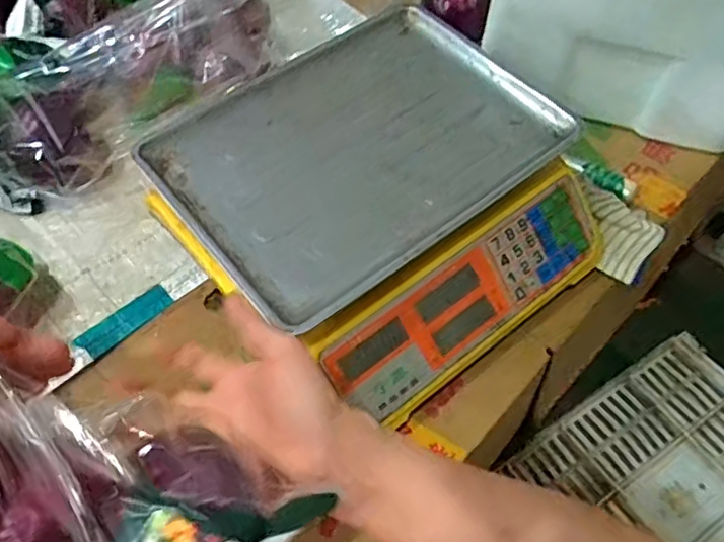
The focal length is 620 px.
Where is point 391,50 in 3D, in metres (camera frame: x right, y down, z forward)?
(0.027, -0.207, 0.586)

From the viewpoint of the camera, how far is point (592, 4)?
0.57 m

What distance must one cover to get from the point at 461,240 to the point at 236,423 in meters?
0.25

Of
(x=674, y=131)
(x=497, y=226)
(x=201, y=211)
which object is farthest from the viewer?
(x=674, y=131)

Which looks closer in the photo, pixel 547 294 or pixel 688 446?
pixel 547 294

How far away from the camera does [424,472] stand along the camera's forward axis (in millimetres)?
335

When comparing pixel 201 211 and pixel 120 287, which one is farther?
pixel 120 287

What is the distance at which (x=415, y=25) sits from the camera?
590 millimetres

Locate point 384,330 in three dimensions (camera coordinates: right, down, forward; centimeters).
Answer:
(1.8, 4.9, 50.0)

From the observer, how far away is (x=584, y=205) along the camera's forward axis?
577 millimetres

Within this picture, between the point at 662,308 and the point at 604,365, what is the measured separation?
17.6 cm

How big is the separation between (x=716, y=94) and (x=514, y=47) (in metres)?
0.19

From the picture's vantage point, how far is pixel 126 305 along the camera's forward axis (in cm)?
56.7

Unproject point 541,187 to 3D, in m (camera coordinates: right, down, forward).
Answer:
(0.158, -0.073, 0.555)

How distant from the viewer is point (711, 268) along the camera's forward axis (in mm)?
1243

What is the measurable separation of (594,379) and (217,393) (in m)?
1.03

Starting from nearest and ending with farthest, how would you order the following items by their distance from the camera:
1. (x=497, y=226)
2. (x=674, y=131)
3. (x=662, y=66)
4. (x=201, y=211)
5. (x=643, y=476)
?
(x=201, y=211) → (x=497, y=226) → (x=662, y=66) → (x=674, y=131) → (x=643, y=476)

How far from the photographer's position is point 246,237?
1.600 ft

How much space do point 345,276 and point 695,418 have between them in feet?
1.78

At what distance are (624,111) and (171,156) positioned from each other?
46.2cm

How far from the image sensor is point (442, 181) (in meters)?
0.52

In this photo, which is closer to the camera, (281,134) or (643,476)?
(281,134)

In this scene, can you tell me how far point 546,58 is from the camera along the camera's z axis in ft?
2.06
